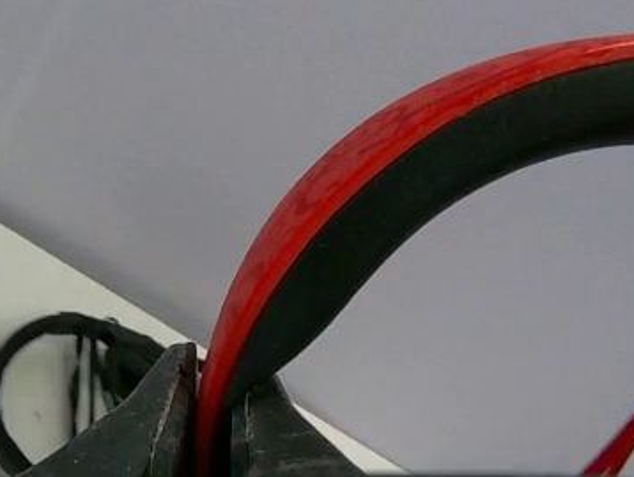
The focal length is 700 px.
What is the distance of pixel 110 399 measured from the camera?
1.974ft

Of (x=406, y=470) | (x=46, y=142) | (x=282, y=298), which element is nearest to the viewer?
(x=282, y=298)

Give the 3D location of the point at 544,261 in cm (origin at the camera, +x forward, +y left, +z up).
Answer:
(64.3, -20.1, -2.2)

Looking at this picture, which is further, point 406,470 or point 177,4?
point 406,470

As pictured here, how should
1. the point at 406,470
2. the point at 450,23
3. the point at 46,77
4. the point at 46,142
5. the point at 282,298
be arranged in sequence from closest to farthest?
the point at 282,298 → the point at 450,23 → the point at 46,77 → the point at 46,142 → the point at 406,470

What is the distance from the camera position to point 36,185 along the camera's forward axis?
25.28 inches

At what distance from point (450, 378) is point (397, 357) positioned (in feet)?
0.207

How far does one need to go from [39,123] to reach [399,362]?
429 mm

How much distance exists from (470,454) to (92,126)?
562 mm

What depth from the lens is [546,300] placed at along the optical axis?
67.0 cm

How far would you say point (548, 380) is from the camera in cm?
73.4

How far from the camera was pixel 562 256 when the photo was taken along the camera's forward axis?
63.8 centimetres

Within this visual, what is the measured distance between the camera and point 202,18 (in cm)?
53.1

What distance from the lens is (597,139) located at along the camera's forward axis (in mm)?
109

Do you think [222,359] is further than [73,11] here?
No

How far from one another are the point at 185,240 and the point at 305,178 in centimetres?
56.5

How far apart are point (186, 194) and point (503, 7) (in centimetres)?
30.1

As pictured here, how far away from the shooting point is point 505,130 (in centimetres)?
10.6

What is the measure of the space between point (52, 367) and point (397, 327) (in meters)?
0.338

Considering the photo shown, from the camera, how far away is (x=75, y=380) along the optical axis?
60.0 cm

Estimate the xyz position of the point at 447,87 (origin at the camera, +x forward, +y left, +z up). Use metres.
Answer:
(0.110, -0.019, 0.023)

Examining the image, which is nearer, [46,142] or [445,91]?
[445,91]

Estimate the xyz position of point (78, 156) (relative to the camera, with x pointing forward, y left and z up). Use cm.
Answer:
(61.8, 21.6, 7.4)
